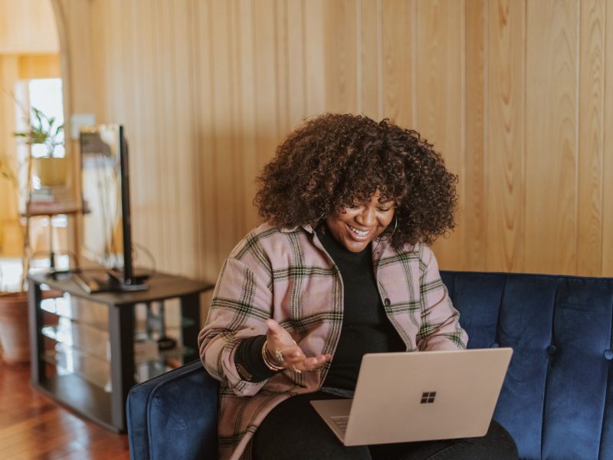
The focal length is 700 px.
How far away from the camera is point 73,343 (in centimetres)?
358

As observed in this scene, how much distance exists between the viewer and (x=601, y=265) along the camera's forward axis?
7.07 feet

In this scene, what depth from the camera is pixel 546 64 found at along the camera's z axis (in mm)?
2197

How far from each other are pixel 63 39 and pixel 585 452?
3.63m

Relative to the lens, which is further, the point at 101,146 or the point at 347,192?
the point at 101,146

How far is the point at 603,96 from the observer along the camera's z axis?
2100mm

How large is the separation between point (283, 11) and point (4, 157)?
277 cm

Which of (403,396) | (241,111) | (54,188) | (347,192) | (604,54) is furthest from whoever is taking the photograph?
(54,188)

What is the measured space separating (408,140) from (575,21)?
0.75 m

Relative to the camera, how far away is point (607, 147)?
2.11 m

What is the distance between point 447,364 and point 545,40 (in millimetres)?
1284

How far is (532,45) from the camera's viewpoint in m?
2.22

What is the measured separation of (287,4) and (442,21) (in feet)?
2.36

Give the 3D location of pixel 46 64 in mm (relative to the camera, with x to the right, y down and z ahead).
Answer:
(-2704, -1716, 7285)

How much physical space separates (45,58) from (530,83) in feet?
20.5

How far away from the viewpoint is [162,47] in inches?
137

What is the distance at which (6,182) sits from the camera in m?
7.25

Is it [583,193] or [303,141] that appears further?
[583,193]

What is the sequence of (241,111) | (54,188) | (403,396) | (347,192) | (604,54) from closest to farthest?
(403,396) < (347,192) < (604,54) < (241,111) < (54,188)

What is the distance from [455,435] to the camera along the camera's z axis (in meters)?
1.51

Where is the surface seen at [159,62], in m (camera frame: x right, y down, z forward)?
(-0.74, -0.84, 3.51)

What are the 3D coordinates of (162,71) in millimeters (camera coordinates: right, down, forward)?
(-722, -791, 3504)

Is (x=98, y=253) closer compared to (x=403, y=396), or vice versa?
(x=403, y=396)
